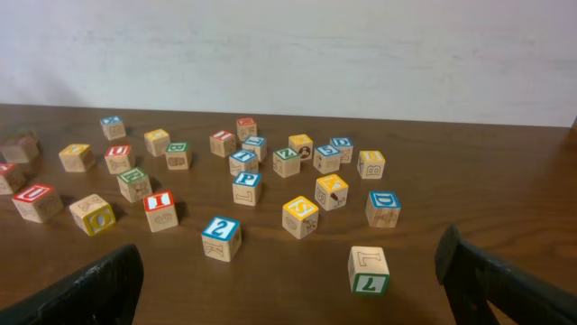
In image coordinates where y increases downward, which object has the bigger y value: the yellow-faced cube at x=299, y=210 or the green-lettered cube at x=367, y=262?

the green-lettered cube

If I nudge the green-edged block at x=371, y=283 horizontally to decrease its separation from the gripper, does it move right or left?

left

